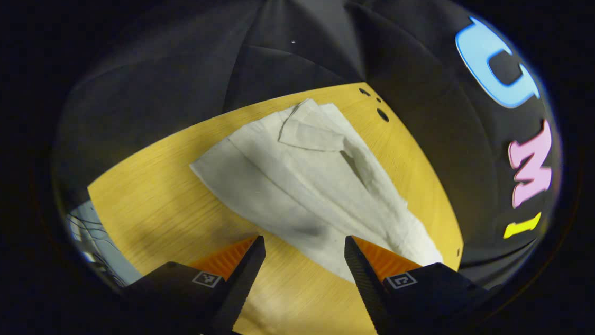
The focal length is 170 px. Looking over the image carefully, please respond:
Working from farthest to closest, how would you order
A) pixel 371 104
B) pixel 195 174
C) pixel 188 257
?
pixel 371 104
pixel 195 174
pixel 188 257

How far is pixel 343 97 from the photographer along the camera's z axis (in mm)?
369

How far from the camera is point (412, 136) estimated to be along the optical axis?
0.539m

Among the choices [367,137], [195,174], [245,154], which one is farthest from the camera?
[367,137]

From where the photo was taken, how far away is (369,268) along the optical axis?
0.079 meters

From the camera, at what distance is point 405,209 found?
263mm

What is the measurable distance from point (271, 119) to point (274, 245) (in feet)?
0.517

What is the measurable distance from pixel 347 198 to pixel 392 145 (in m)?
0.285

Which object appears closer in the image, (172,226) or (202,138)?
(172,226)

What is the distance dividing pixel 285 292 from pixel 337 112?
1.048ft

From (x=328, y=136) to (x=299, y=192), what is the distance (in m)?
0.101

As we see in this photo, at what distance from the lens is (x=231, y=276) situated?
70 millimetres

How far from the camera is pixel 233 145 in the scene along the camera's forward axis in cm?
16.2

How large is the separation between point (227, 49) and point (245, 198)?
0.528 metres

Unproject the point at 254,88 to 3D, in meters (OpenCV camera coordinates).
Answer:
(-0.163, -0.329, 0.545)

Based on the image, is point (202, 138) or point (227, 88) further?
point (227, 88)

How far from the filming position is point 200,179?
135 millimetres

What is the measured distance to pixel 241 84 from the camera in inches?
20.22

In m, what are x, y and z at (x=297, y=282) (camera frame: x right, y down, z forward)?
(-0.002, 0.126, 0.129)

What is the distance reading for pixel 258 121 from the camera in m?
0.185

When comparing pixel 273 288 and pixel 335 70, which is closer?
pixel 273 288

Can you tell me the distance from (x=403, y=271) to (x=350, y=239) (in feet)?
0.204

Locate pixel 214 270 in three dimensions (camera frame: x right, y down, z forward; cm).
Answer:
(-4.9, 6.7, 7.2)
